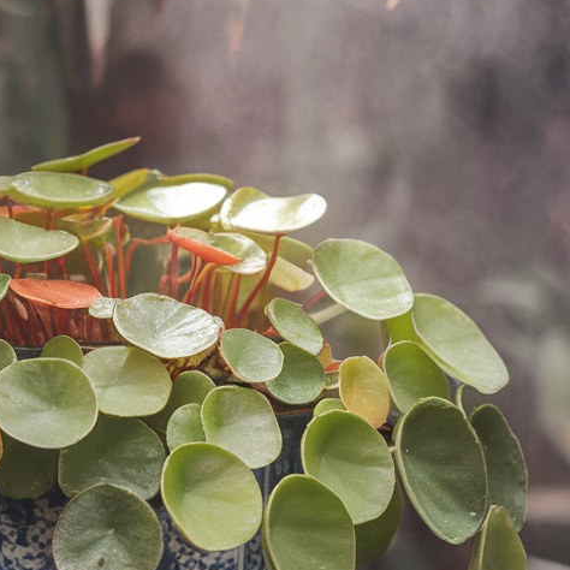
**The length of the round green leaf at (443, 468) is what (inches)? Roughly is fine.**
3 inches

